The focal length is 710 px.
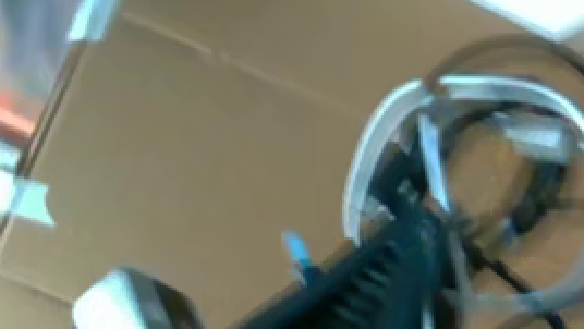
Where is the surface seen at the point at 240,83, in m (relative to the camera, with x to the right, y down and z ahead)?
(-0.070, -0.108, 0.962)

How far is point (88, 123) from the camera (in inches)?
36.83

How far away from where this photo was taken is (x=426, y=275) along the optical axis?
0.199 m

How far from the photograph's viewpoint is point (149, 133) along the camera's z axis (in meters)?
0.943

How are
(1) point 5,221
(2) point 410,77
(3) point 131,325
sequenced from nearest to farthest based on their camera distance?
(3) point 131,325
(1) point 5,221
(2) point 410,77

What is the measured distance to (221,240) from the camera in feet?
3.080

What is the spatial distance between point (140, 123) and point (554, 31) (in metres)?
0.589

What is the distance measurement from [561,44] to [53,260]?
738mm

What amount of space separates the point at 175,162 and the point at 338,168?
220mm

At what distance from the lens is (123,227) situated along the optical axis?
928 millimetres

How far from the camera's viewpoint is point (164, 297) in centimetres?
25.7

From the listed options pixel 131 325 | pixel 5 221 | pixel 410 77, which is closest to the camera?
pixel 131 325

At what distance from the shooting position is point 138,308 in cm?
24.0

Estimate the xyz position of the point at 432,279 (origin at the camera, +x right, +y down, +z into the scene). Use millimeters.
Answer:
(39, 33, 199)

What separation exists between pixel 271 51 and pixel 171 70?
13.8cm

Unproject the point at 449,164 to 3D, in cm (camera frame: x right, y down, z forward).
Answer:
(5.1, 0.0, 23.2)

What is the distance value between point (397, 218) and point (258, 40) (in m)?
0.782

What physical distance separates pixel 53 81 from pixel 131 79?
0.104m

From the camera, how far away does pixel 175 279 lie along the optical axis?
3.046 feet

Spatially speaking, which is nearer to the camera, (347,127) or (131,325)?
(131,325)

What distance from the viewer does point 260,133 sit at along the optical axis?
0.958 meters

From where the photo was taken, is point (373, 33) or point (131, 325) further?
point (373, 33)

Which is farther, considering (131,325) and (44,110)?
(44,110)
